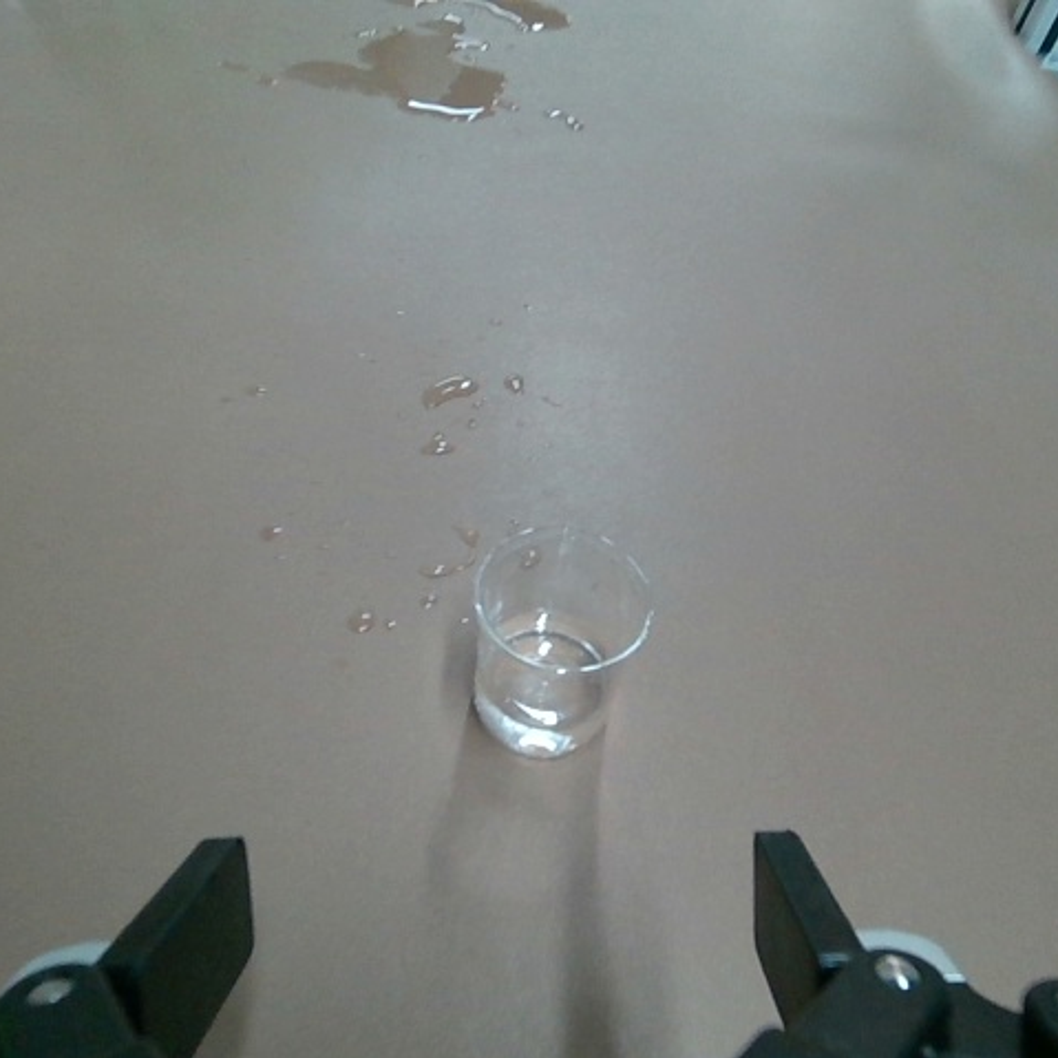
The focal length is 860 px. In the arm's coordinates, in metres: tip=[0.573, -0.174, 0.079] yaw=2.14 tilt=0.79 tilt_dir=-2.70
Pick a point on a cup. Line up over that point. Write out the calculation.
Cup: at (559, 595)
Where the gripper would land: (480, 956)
Gap right in the picture ≈ 0.024 m
Gap up in the picture ≈ 0.123 m
Picture right, in the arm's axes = (cos(yaw), sin(yaw)) = (cos(2.14), sin(2.14)) = (-0.539, 0.842)
Picture up, in the arm's axes = (-sin(yaw), cos(yaw)) = (-0.842, -0.539)
Move = gap right * picture right + gap up * picture up = 0.024 * (-0.539, 0.842) + 0.123 * (-0.842, -0.539) = (-0.117, -0.046) m
Target = tip + move = (0.573, -0.174) + (-0.117, -0.046) = (0.456, -0.220) m
Length of the move = sqrt((-0.117)^2 + (-0.046)^2) = 0.126 m
Lined up to begin with (within 0.02 m)? 0.126 >= 0.02, so no
